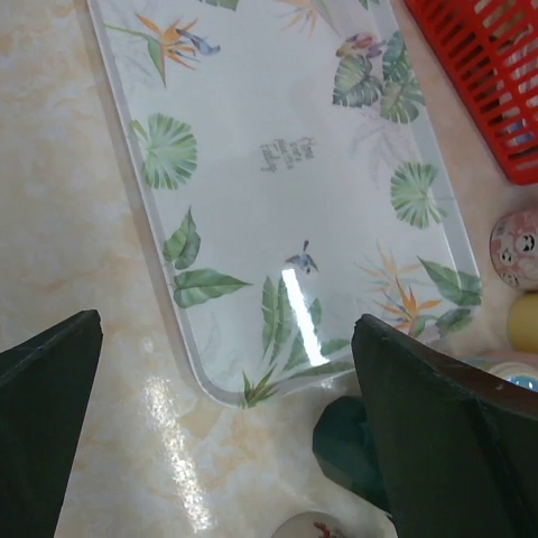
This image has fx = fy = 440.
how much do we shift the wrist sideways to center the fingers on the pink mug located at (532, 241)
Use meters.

0.301 meters right, approximately.

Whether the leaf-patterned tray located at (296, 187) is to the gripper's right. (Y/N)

Y

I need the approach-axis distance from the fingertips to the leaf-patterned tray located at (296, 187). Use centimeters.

25.0 centimeters in the pointing direction.

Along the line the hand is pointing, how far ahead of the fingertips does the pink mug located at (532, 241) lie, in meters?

About 0.214 meters along the axis.

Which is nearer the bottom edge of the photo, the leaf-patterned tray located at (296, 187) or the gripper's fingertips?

The gripper's fingertips are closer to the bottom edge than the leaf-patterned tray located at (296, 187).

